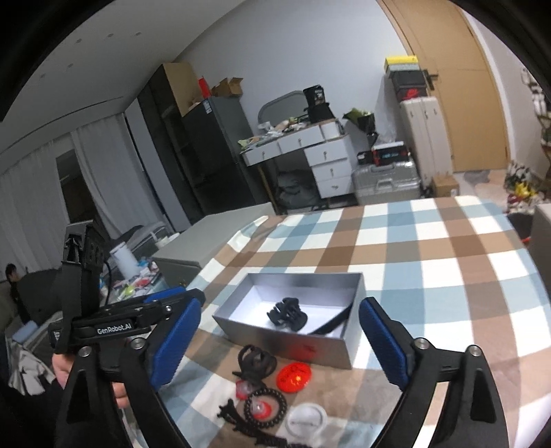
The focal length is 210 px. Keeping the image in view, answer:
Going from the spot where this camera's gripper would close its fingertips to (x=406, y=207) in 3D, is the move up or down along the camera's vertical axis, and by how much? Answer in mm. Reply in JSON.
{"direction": "up", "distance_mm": 113}

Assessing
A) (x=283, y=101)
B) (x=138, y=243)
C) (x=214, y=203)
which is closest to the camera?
(x=138, y=243)

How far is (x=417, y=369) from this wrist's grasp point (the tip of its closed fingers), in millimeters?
91

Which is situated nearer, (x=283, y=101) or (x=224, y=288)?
(x=224, y=288)

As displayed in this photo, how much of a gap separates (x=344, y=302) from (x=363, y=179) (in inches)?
49.75

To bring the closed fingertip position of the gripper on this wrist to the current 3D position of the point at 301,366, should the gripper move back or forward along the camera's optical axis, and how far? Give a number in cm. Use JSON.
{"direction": "forward", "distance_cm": 8.5}

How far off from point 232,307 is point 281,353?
10.5 centimetres

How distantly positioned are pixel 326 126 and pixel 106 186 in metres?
3.12

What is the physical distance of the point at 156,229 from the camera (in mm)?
1637

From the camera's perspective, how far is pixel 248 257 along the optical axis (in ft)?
1.75

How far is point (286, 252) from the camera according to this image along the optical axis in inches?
19.12

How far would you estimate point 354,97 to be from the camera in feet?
5.14

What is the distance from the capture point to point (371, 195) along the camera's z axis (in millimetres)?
1338

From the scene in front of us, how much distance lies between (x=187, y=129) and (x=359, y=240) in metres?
2.30

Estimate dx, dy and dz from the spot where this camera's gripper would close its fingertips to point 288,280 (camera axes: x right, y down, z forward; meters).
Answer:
(0.009, 0.022, 0.169)

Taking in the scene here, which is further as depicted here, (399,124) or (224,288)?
(399,124)

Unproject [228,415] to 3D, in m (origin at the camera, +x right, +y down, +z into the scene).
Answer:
(-0.060, 0.201, 0.174)

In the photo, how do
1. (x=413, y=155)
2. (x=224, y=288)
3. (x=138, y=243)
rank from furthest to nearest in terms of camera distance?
(x=138, y=243) > (x=413, y=155) > (x=224, y=288)

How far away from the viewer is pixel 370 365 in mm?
187

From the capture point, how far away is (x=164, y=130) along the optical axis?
2.18 metres

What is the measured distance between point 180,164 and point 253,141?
3.560 feet

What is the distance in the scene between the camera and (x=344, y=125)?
5.608 ft

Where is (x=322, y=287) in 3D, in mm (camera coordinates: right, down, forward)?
(55, 64, 276)

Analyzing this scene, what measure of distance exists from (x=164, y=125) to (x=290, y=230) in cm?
260.3

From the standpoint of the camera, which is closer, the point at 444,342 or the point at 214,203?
the point at 444,342

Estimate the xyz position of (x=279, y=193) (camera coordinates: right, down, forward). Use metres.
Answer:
(-0.018, -0.462, 2.110)

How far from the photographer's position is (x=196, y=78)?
2043 mm
